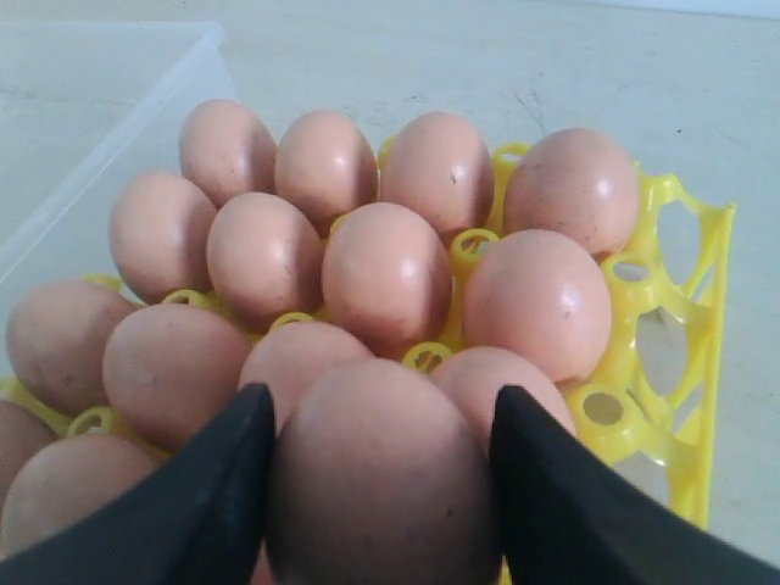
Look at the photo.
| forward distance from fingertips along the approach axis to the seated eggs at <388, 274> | 2.3in |
